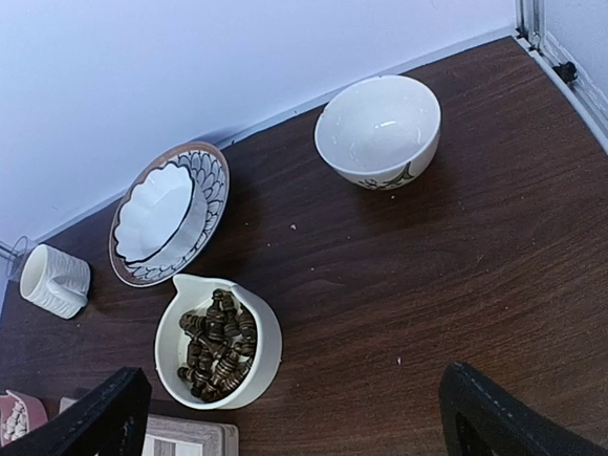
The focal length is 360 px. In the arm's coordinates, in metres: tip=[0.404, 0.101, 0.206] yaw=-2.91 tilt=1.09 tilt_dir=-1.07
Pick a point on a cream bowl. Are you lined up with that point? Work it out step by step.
Cream bowl: pixel (378, 130)
Going straight down, the gripper lands at: (409, 400)
Offset right in the picture ≈ 0.017 m (as if seen from straight overhead; perspective puts the point's pixel left of the landing spot)
Offset up in the picture ≈ 0.249 m
Picture right, in the arm's axes = (cos(yaw), sin(yaw)) = (cos(-2.91), sin(-2.91)) = (-0.973, -0.230)
Picture up, in the arm's axes = (-sin(yaw), cos(yaw)) = (0.230, -0.973)
Move = offset right × picture right + offset up × picture up = 0.017 × (-0.973, -0.230) + 0.249 × (0.230, -0.973) = (0.041, -0.246) m
New position = tip + move = (0.404, 0.101) + (0.041, -0.246) = (0.445, -0.145) m
Length of the move = √(0.041² + (-0.246)²) = 0.249 m
Lined up (within 0.02 m)? 0.249 ≥ 0.02, so no
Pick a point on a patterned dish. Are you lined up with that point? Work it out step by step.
Patterned dish: pixel (198, 157)
Going straight down, the gripper lands at: (409, 400)
Offset right in the picture ≈ -0.210 m
Offset up in the picture ≈ 0.297 m
Picture right, in the arm's axes = (cos(yaw), sin(yaw)) = (cos(-2.91), sin(-2.91)) = (-0.973, -0.230)
Picture up, in the arm's axes = (-sin(yaw), cos(yaw)) = (0.230, -0.973)
Move = offset right × picture right + offset up × picture up = -0.210 × (-0.973, -0.230) + 0.297 × (0.230, -0.973) = (0.273, -0.241) m
New position = tip + move = (0.404, 0.101) + (0.273, -0.241) = (0.677, -0.140) m
Length of the move = √(0.273² + (-0.241)²) = 0.364 m
Lined up (within 0.02 m)? 0.364 ≥ 0.02, so no
